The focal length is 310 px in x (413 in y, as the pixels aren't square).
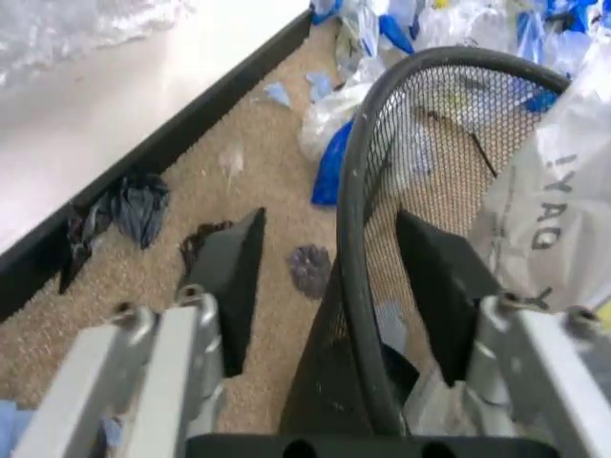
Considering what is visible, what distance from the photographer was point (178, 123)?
0.39 metres

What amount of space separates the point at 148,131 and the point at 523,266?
0.37 meters

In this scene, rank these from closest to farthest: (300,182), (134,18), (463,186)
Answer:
(134,18)
(300,182)
(463,186)

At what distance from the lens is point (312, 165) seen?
49.8cm

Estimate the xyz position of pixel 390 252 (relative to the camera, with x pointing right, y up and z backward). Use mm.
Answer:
(127, -22, -458)

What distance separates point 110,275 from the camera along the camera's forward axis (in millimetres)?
323

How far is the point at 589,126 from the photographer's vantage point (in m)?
0.18

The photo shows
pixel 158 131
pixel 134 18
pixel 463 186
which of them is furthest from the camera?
pixel 463 186

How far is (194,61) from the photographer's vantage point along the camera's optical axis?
1.227ft

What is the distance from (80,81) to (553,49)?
93.7 centimetres

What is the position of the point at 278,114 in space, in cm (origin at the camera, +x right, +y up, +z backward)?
(-4.5, 15.0, -52.8)

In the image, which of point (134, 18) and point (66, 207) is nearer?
point (134, 18)

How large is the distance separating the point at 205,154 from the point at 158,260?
14.1cm

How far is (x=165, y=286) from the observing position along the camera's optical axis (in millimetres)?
339

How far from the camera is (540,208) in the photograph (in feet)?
0.64

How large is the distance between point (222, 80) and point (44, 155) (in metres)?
0.24

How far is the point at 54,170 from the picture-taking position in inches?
10.45

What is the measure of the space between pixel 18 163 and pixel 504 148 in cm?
80.5

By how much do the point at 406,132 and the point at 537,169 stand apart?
10.45 inches

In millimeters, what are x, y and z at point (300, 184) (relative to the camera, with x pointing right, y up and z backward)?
(-7, 54, -471)

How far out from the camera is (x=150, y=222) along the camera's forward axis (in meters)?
0.36

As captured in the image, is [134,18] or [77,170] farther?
[77,170]

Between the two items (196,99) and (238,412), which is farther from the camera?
(196,99)
